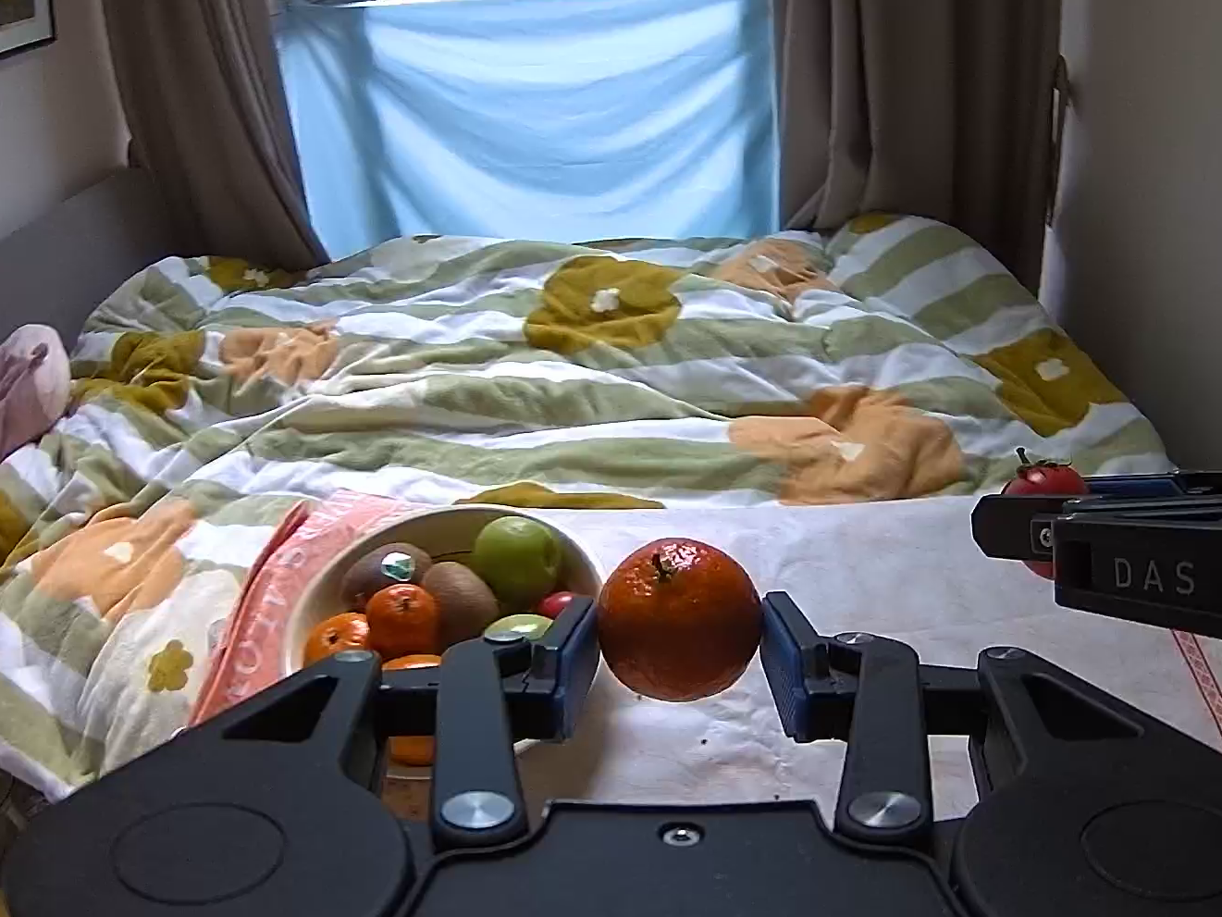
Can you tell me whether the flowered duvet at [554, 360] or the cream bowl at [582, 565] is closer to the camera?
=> Should be the cream bowl.
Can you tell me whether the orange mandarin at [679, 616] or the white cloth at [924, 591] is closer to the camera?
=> Should be the orange mandarin.
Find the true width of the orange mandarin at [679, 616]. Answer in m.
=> About 0.034 m.
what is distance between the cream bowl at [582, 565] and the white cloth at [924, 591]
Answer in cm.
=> About 21.3 cm, straight-line.
